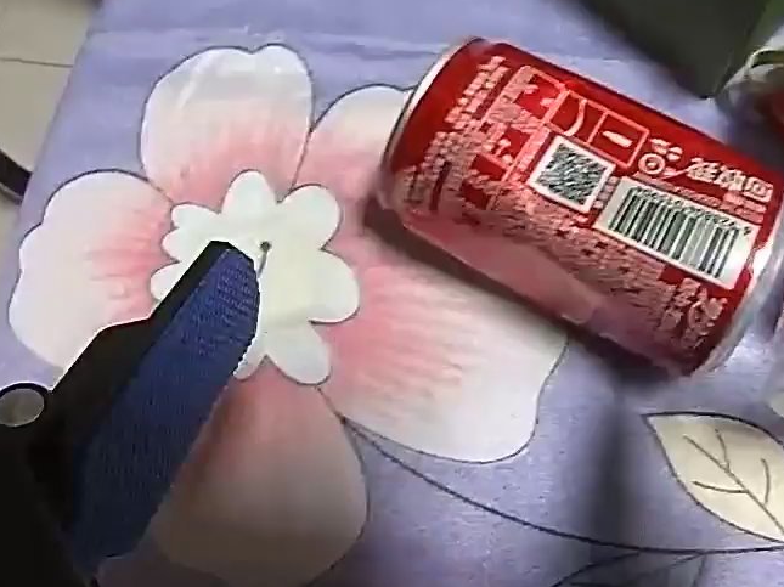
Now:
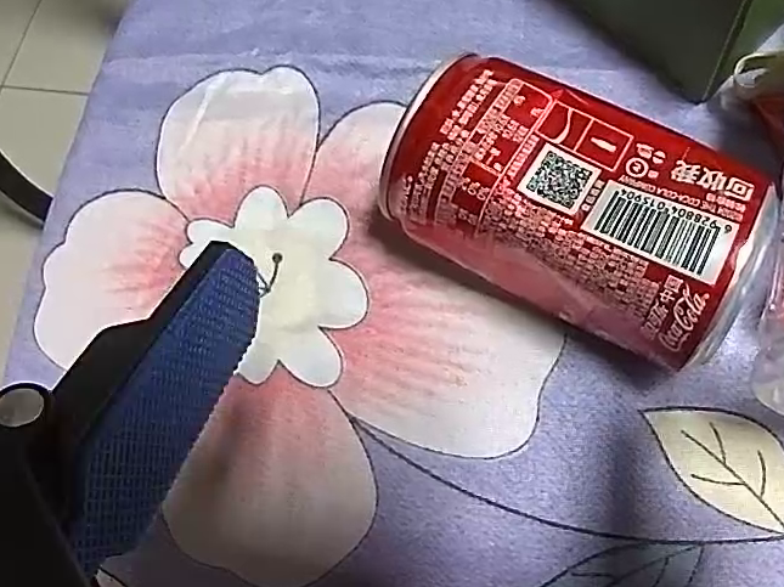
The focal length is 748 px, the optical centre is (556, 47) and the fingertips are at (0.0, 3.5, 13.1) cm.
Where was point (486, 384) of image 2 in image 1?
[484, 385]
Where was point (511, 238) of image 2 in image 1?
[520, 235]
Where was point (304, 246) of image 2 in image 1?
[294, 235]
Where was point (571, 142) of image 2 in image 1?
[584, 135]
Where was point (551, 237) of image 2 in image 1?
[562, 235]
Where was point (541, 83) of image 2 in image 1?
[552, 72]
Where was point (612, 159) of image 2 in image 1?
[626, 155]
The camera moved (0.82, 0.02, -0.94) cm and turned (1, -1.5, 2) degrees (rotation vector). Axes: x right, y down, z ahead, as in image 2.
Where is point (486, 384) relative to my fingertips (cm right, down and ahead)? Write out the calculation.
In image 1: (484, 385)
Lens distortion: noticeable, but triangulation still works here
Without the rotation = (484, 385) rotated by (-1, 1.5, -2) degrees = (515, 402)
Shift in x = 515 - 486 = 29 px
Pixels from centre = 515 - 556 = -41 px
Depth = (focal length * move right - pixels from centre * move ahead) / shift = (748 * 0.82 - (-41) * (-0.94)) / 29 = (613.36 - 38.54) / 29 = 574.82 / 29 = 19.8 cm
Right of the camera: about -2.0 cm
Down from the camera: about 9.6 cm
From the fingertips = (right, down, depth) - fingertips = (-2.0, 9.6, 19.8) - (0.0, 3.5, 13.1) = (-2.0, 6.1, 6.7) cm
Is that point where the fingertips would close? no
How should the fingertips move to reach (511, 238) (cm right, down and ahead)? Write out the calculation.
In image 1: (520, 235)
Lens distortion: small
Without the rotation = (520, 235) rotated by (-1, 1.5, -2) degrees = (546, 250)
Shift in x = 546 - 511 = 35 px
Pixels from centre = 546 - 556 = -10 px
Depth = (focal length * move right - pixels from centre * move ahead) / shift = (748 * 0.82 - (-10) * (-0.94)) / 35 = (613.36 - 9.4) / 35 = 603.96 / 35 = 17.3 cm
Right of the camera = (x - centre x) * depth / focal length = (511 - 556) * 17.3 / 748 = -1.0 cm
Down from the camera = (y - centre y) * depth / focal length = (238 - 47) * 17.3 / 748 = 4.4 cm
From the fingertips = (right, down, depth) - fingertips = (-1.0, 4.4, 17.3) - (0.0, 3.5, 13.1) = (-1.0, 0.9, 4.2) cm
Is that point where the fingertips would close? no
